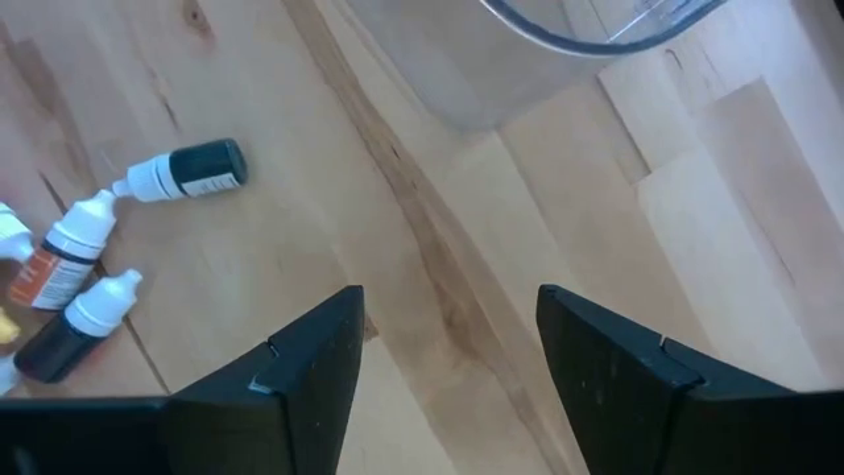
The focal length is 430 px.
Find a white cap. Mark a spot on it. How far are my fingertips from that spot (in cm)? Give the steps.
Where the fingertips would meet: at (462, 310), depth ≈ 10.9 cm
White cap: at (98, 309), depth ≈ 16.0 cm
Ahead = object depth - fingertip depth = 16.0 - 10.9 = 5.1 cm
Right of the fingertips ≈ -13.2 cm
Down from the fingertips ≈ 0.9 cm
Straight-line distance = sqrt(ahead^2 + right^2 + down^2) = sqrt(5.1^2 + (-13.2)^2 + 0.9^2) = 14.2 cm
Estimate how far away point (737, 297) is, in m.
0.20
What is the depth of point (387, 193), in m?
0.19
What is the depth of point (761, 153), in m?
0.21
